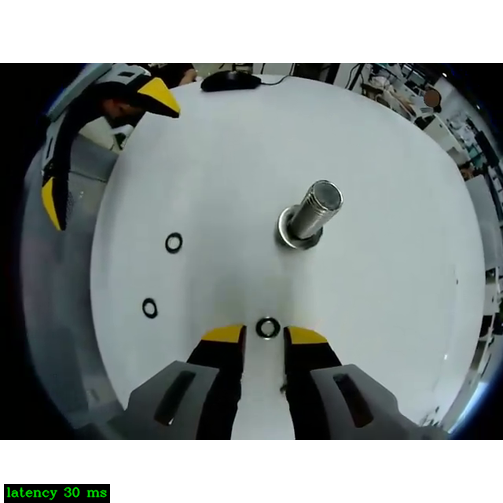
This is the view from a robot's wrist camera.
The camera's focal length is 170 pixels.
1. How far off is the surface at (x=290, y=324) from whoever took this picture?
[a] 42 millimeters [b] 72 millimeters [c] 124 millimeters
[c]
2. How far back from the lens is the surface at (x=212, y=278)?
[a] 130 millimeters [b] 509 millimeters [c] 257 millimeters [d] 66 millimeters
[a]
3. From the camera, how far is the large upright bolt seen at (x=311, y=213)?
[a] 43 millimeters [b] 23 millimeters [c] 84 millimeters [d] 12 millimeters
[c]
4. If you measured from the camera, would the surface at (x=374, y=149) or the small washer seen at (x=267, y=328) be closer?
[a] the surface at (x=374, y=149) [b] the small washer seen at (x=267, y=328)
[b]
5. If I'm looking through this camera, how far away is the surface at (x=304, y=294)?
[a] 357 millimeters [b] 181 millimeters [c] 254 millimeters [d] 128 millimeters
[d]
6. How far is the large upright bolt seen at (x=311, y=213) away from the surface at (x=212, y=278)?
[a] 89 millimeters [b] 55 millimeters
[a]
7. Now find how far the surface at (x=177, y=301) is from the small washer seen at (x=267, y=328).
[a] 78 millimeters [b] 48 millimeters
[a]
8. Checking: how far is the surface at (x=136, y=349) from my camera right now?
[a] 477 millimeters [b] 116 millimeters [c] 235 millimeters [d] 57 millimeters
[b]
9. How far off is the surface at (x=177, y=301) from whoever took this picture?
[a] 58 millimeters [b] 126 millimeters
[b]
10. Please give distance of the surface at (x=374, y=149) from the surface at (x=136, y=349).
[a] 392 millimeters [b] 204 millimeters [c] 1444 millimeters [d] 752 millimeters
[a]
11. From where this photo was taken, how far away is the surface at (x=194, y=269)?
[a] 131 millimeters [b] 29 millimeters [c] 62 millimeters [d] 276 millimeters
[a]
